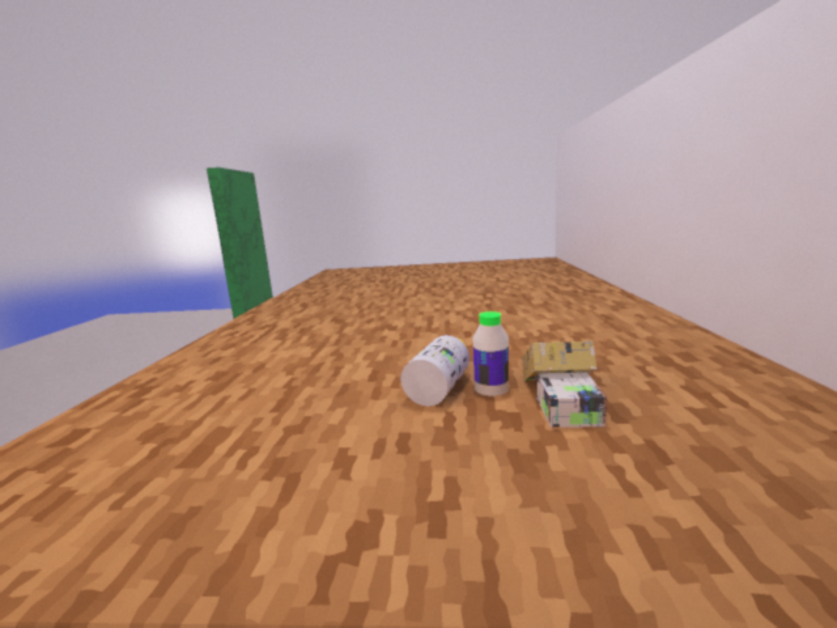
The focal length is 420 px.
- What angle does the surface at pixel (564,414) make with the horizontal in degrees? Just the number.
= 90
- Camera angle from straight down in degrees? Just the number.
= 75
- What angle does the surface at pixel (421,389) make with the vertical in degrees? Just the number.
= 0
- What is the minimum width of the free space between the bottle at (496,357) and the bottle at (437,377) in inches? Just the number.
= 0.6
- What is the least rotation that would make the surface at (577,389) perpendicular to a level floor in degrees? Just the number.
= 90
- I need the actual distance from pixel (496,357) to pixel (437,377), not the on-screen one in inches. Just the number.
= 3.5
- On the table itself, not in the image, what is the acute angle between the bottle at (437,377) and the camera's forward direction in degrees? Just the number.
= 24
